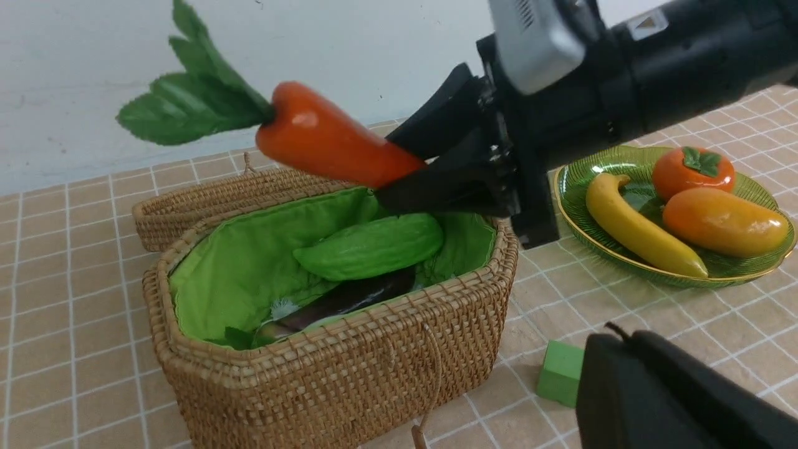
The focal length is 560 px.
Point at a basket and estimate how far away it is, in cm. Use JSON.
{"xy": [322, 390], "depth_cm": 36.7}
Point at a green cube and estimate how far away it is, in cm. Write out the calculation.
Pixel: (558, 382)
Endpoints: (555, 401), (569, 345)
Apparent size = sqrt((569 - 555)^2 + (401 - 345)^2) = 58 px
True size ≈ 4.7 cm
Depth = focal length * true size / apparent size = 560 * 4.7 / 58 = 45.4 cm
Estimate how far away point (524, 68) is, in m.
0.207
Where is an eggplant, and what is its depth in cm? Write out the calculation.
Pixel: (353, 295)
Endpoints: (257, 330), (415, 272)
Apparent size = sqrt((415 - 257)^2 + (330 - 272)^2) = 168 px
True size ≈ 14.3 cm
Depth = focal length * true size / apparent size = 560 * 14.3 / 168 = 47.7 cm
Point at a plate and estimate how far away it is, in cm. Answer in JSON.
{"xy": [630, 161], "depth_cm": 69.2}
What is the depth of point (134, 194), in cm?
68.5
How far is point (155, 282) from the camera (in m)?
0.386
